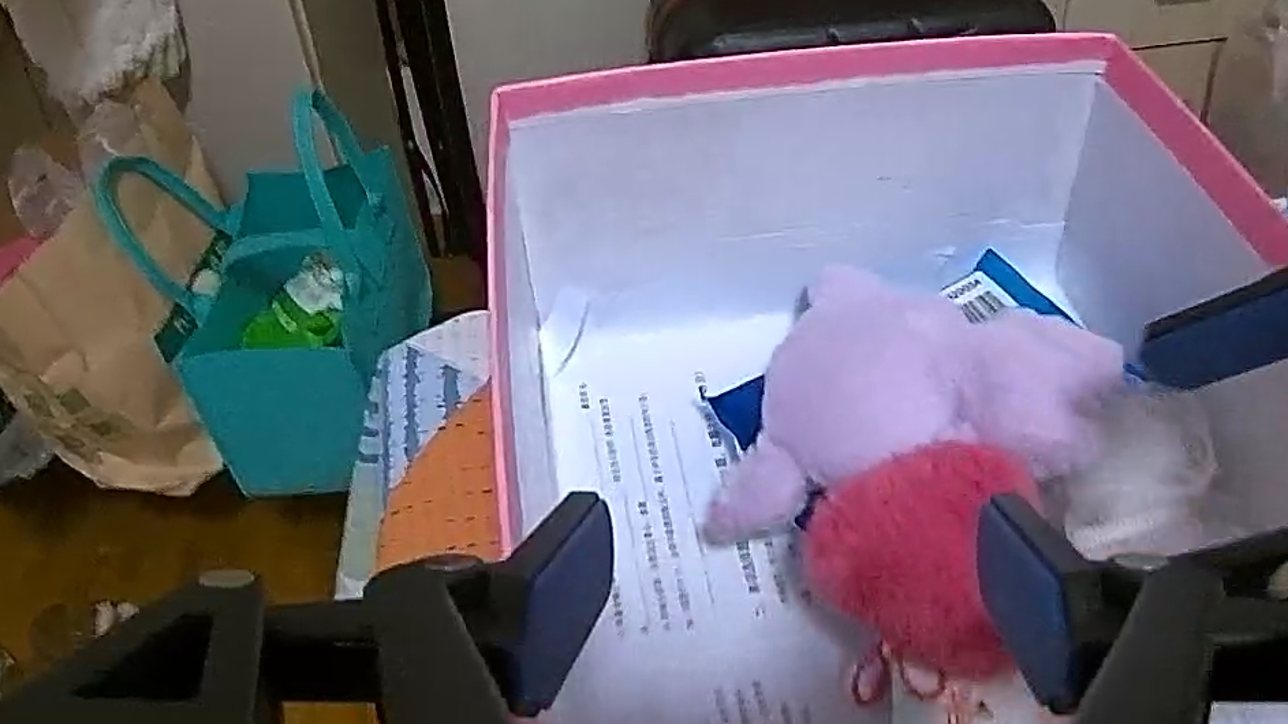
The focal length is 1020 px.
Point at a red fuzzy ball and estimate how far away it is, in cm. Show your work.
Location: (891, 540)
Endpoints: (894, 658), (932, 444)
Size in the image = √((932 − 894)² + (658 − 444)²) = 217 px
Physical size ≈ 5.4 cm
Distance from the camera = focal length × physical size ÷ size in the image = 1020 × 5.4 ÷ 217 = 25.4 cm
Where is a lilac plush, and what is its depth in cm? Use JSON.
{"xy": [876, 373], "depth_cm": 27.7}
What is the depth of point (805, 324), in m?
0.303
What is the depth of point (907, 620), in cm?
23.5
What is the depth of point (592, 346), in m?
0.353
